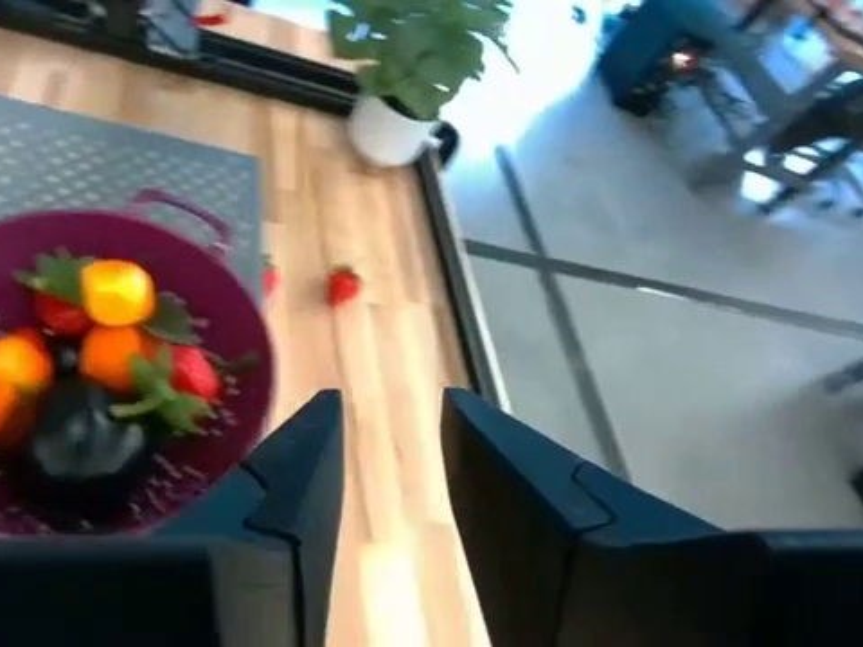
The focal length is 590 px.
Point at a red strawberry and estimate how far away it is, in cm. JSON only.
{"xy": [195, 380], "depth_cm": 23.9}
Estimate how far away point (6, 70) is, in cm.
57.1
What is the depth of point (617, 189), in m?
2.883
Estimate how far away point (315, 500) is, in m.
0.070
